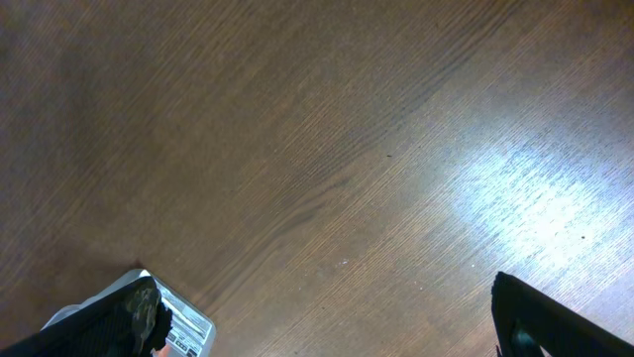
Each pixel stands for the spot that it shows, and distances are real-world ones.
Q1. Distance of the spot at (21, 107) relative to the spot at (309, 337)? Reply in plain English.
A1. A string stretched from the spot at (309, 337) to the spot at (21, 107) would measure 36.8 cm.

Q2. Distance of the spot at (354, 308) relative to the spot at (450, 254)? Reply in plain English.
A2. A string stretched from the spot at (450, 254) to the spot at (354, 308) would measure 11.7 cm.

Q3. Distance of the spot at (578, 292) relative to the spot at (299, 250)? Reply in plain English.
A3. A string stretched from the spot at (299, 250) to the spot at (578, 292) would measure 30.3 cm.

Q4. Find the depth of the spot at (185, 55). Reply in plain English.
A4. The z-distance from the camera to the spot at (185, 55) is 29.7 cm.

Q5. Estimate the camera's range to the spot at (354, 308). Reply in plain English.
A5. The camera sees the spot at (354, 308) at a depth of 34.5 cm.

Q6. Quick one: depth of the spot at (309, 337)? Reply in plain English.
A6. The estimated depth of the spot at (309, 337) from the camera is 35.0 cm.

